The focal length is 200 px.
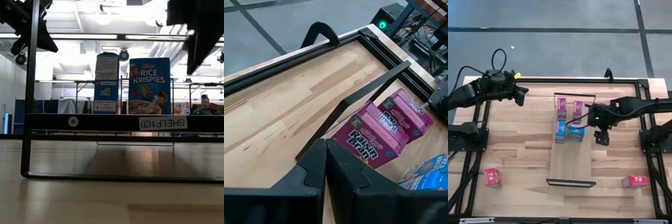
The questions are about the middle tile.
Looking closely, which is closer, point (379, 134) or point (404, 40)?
point (379, 134)

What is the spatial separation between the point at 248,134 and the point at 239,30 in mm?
1777

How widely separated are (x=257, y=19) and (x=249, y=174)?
2066 millimetres

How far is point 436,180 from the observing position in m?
0.264

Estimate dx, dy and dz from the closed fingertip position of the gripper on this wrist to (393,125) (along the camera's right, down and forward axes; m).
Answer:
(0.078, -0.002, 0.166)

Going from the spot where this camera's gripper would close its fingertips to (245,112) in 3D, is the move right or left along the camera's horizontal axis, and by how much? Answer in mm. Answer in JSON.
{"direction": "left", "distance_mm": 170}

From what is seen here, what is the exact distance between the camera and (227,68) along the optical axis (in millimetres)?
1471

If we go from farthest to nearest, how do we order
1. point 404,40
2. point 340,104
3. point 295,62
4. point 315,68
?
point 404,40 > point 315,68 > point 295,62 > point 340,104

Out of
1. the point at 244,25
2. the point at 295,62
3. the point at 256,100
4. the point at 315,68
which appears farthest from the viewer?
the point at 244,25

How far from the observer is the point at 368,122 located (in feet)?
0.862

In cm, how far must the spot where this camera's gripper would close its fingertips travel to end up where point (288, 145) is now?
28.6

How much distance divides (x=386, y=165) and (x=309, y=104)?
220 millimetres

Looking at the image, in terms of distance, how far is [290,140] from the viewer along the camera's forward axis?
38.6cm

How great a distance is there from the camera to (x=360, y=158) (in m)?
0.297

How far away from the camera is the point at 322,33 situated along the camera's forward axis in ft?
1.954

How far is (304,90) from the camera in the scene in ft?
1.566

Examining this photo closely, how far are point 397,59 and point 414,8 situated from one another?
3.532 feet

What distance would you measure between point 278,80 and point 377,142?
286 millimetres

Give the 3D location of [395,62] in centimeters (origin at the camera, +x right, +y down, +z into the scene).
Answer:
(20.5, -17.4, 74.1)

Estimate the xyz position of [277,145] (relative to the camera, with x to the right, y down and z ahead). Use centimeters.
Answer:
(-11.1, 6.2, 36.7)

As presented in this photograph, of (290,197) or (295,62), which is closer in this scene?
(290,197)

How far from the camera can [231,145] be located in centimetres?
32.6

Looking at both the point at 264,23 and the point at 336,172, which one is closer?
the point at 336,172

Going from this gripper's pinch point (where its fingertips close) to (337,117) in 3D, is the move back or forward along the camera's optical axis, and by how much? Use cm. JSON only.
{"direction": "forward", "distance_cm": 15.0}

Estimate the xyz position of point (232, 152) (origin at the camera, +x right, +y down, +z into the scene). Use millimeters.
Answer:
(-175, 68, 321)

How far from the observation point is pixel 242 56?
160.7 centimetres

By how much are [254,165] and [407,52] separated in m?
2.553
